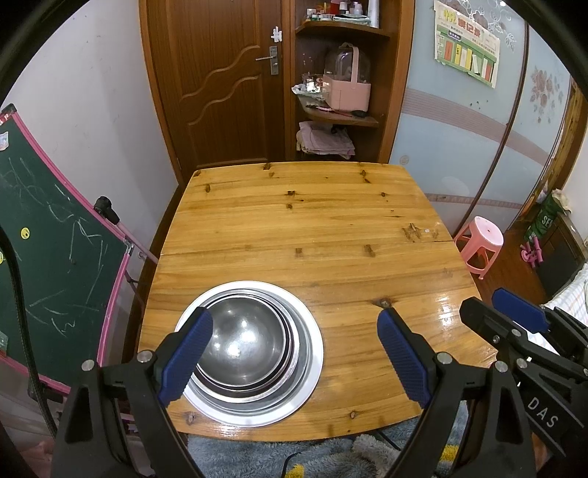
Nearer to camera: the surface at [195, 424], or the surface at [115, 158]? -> The surface at [195, 424]
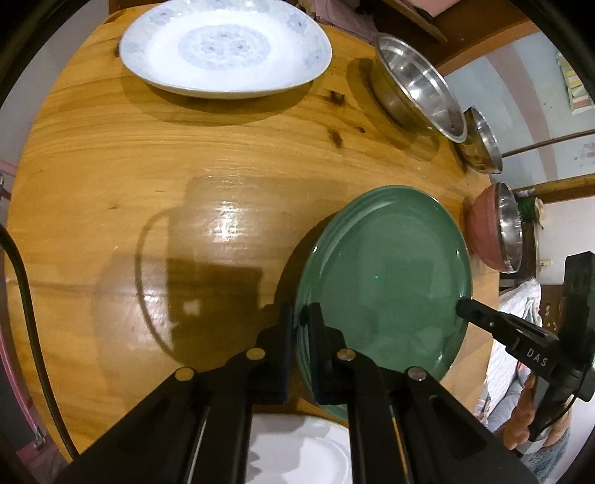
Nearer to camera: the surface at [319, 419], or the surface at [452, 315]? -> The surface at [319, 419]
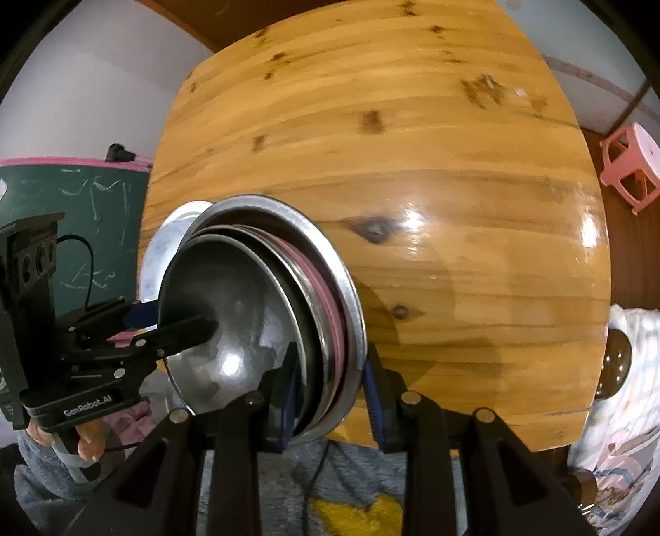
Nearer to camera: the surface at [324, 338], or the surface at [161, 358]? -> The surface at [324, 338]
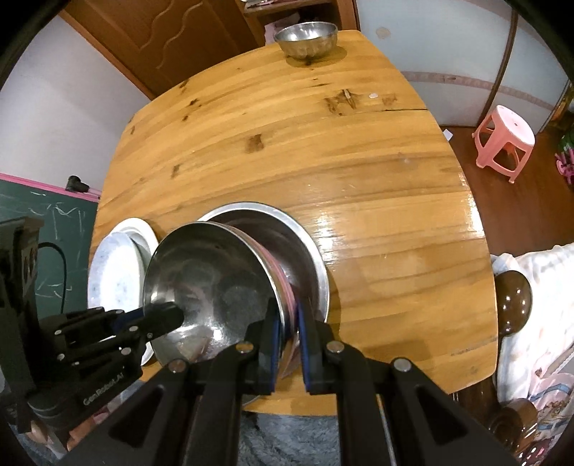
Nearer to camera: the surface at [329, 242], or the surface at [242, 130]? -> The surface at [329, 242]
